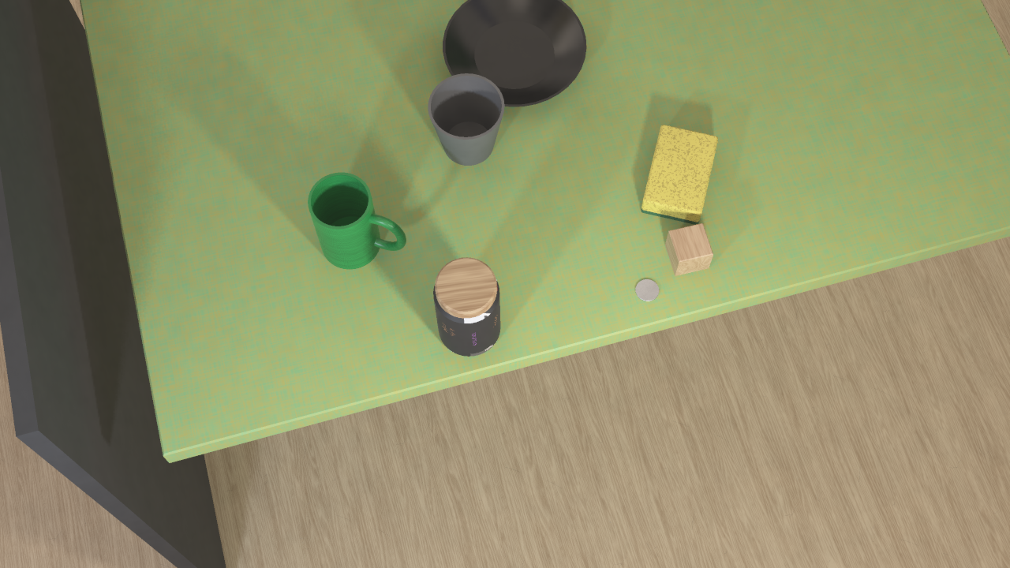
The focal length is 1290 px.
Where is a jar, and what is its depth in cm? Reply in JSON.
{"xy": [467, 306], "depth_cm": 125.9}
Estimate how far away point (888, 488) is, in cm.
199.7
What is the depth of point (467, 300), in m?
1.261
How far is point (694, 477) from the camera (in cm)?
200.5
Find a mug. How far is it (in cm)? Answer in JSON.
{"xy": [344, 209], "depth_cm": 141.1}
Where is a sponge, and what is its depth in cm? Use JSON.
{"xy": [679, 174], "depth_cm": 141.8}
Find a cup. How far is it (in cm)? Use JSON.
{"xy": [466, 117], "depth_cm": 146.8}
